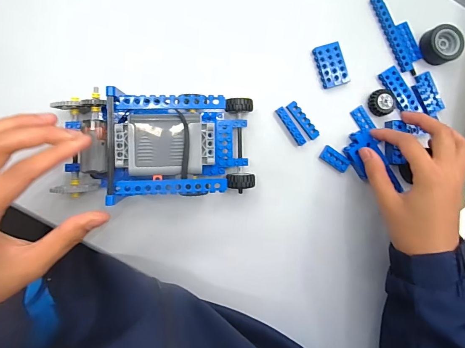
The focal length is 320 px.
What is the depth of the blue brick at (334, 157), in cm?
35.0
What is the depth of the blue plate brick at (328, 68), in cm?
35.9
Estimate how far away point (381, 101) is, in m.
0.351
